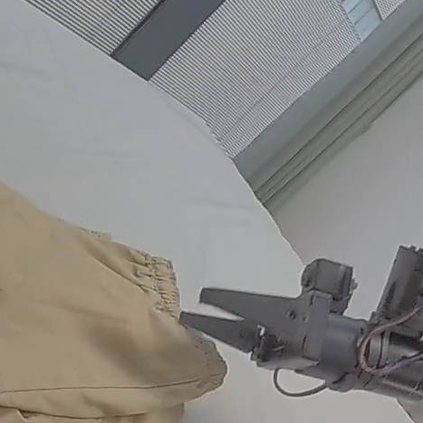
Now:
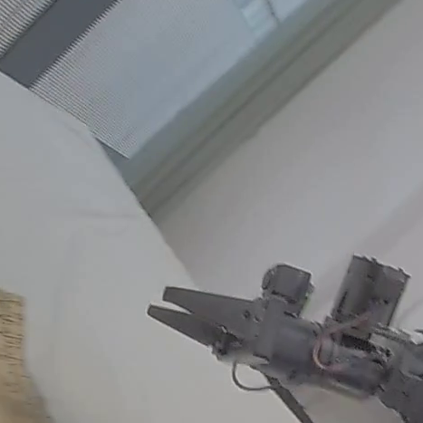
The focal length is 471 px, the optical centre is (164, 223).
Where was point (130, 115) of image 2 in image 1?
[240, 111]
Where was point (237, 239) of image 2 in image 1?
[352, 236]
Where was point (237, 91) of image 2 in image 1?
[349, 86]
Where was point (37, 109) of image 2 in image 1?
[159, 100]
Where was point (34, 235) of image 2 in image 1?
[167, 220]
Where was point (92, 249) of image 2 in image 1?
[218, 237]
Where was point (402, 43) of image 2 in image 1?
out of view
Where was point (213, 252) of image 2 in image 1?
[322, 250]
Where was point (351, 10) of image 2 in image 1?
out of view
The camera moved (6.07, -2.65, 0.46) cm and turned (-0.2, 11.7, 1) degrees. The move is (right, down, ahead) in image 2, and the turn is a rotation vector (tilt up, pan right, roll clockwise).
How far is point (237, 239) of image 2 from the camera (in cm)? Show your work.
In image 1: (352, 236)
Lens distortion: too large to triangulate
Depth by eye ≈ 227.2 cm
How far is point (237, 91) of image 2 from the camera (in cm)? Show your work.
In image 1: (349, 86)
Lens distortion: too large to triangulate
Depth by eye ≈ 199.1 cm
